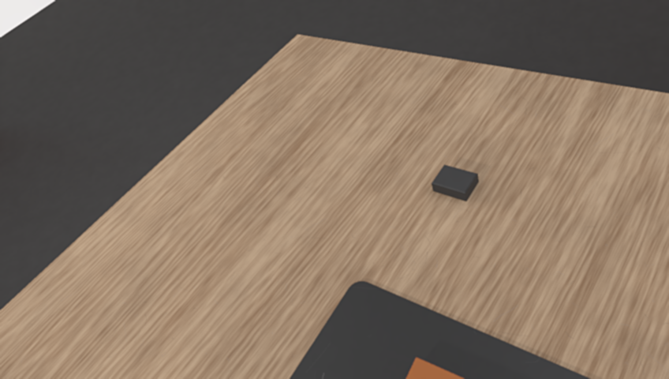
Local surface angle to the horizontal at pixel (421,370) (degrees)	0
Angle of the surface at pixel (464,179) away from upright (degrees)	90
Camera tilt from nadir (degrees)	45
